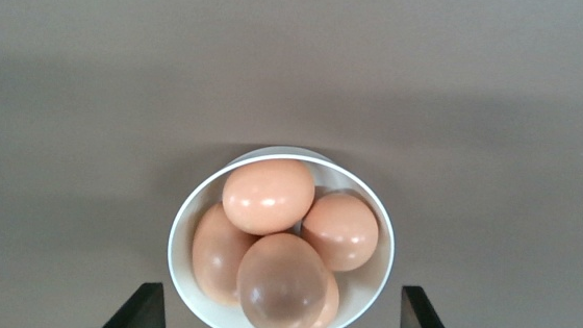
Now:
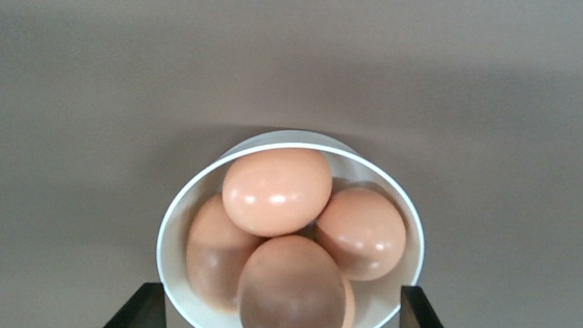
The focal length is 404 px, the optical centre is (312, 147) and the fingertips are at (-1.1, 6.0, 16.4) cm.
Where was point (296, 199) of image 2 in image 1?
[284, 202]
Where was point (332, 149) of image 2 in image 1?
[315, 159]
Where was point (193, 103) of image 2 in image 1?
[195, 125]
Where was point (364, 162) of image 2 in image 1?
[342, 171]
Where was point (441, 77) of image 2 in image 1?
[407, 98]
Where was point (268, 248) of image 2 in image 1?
[261, 244]
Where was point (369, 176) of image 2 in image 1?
[347, 184]
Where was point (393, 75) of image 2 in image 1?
[365, 98]
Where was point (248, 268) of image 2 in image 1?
[245, 261]
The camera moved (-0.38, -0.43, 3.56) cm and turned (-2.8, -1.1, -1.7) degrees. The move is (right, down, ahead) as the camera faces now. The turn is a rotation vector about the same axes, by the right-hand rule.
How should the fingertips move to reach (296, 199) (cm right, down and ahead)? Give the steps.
Match in image 1: (284, 202)
Lens distortion: small
Corrected for the turn = (284, 202) rotated by (2.8, 1.1, 1.7) degrees = (291, 181)
Shift in y = 181 − 199 = -18 px
Pixels from centre = 181 − 147 = 34 px
Depth = (focal length × move down − pixels from centre × move ahead) / shift = (404 × (-0.43) − 34 × 3.56) / (-18) = (-173.72 − 121.04) / (-18) = -294.76 / (-18) = 16.4 cm
Right of the camera = (x − centre x) × depth / focal length = (296 − 312) × 16.4 / 404 = -0.6 cm
Down from the camera = (y − centre y) × depth / focal length = (199 − 147) × 16.4 / 404 = 2.1 cm
From the fingertips = (right, down, depth) − fingertips = (-0.6, 2.1, 16.4) − (-1.1, 6.0, 16.4) = (0.5, -3.9, 0.0) cm
Is that point where the fingertips would close? no
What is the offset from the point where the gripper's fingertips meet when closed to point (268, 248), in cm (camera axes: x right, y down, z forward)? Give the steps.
Match in image 1: (261, 244)
Lens distortion: small
Corrected for the turn = (261, 244) rotated by (2.8, 1.1, 1.7) degrees = (267, 222)
Shift in y = 222 − 248 = -26 px
Pixels from centre = 222 − 147 = 75 px
Depth = (focal length × move down − pixels from centre × move ahead) / shift = (404 × (-0.43) − 75 × 3.56) / (-26) = (-173.72 − 267) / (-26) = -440.72 / (-26) = 17.0 cm
Right of the camera = (x − centre x) × depth / focal length = (268 − 312) × 17.0 / 404 = -1.9 cm
Down from the camera = (y − centre y) × depth / focal length = (248 − 147) × 17.0 / 404 = 4.2 cm
From the fingertips = (right, down, depth) − fingertips = (-1.9, 4.2, 17.0) − (-1.1, 6.0, 16.4) = (-0.8, -1.8, 0.6) cm
Is that point where the fingertips would close? maybe
